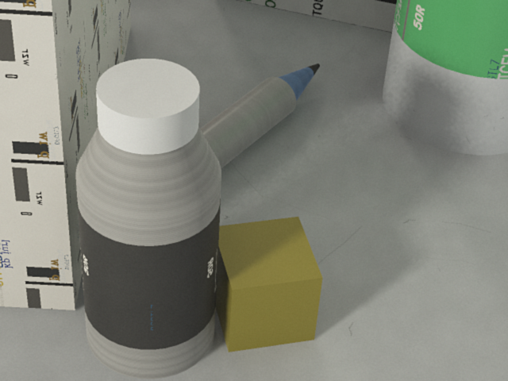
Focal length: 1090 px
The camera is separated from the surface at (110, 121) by 312 mm.
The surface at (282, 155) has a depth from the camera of 465 mm.
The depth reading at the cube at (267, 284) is 362 mm.
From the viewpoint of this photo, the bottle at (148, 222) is 323 mm away.
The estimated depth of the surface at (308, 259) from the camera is 372 mm.
